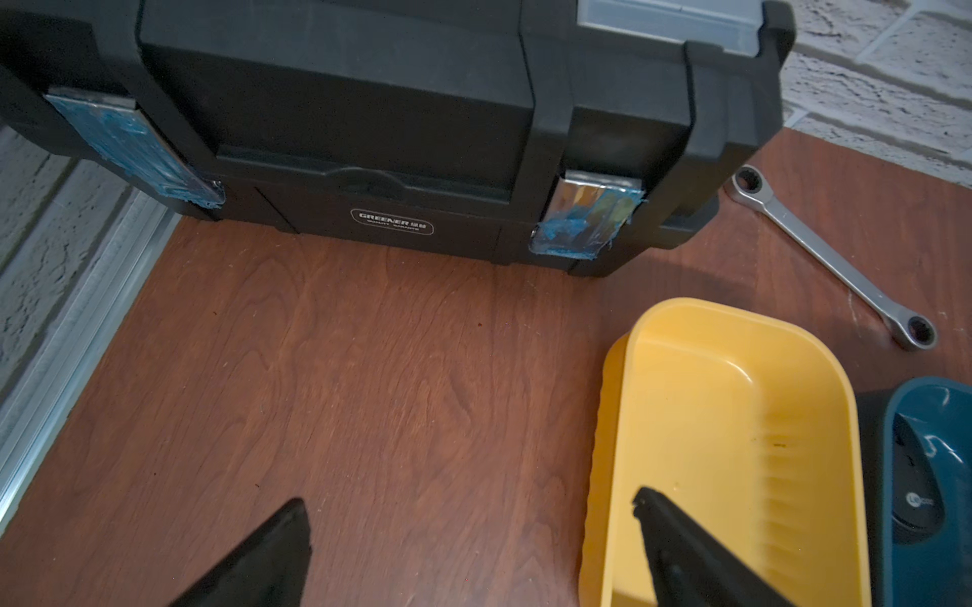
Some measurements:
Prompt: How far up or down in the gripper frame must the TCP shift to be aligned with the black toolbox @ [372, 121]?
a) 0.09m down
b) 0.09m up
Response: b) 0.09m up

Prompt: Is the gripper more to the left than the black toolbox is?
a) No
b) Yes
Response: a) No

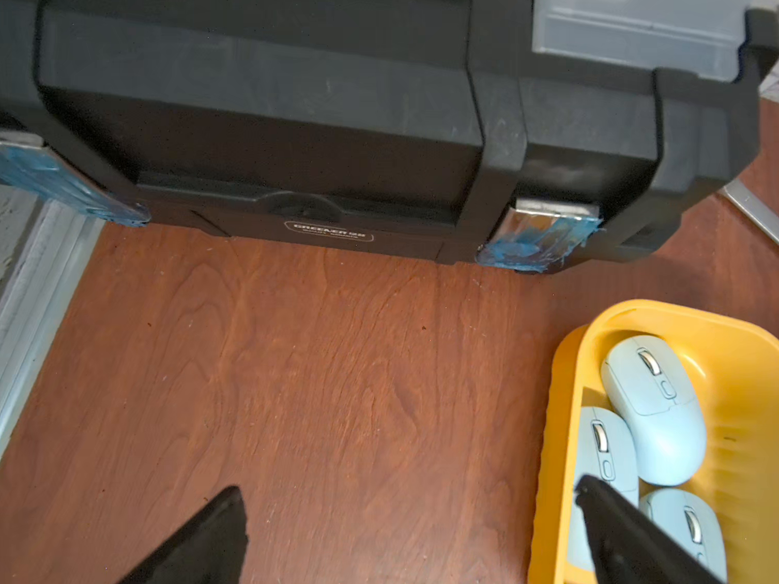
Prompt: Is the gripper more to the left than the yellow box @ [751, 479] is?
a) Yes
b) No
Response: a) Yes

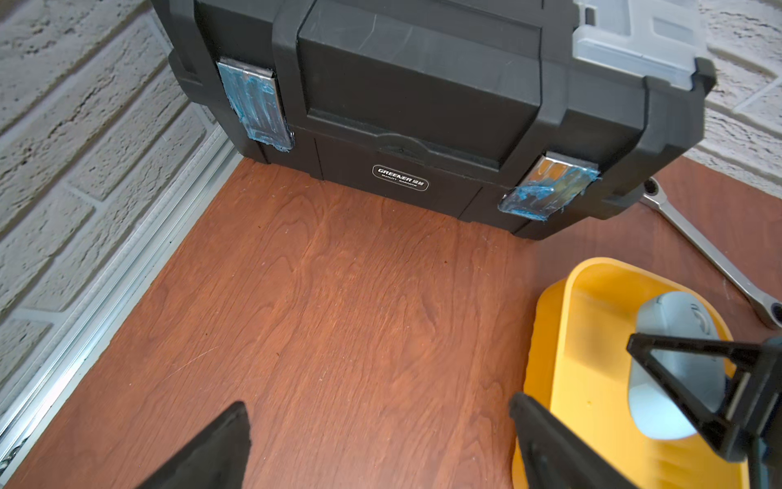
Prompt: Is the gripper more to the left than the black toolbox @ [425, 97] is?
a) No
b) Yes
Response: b) Yes

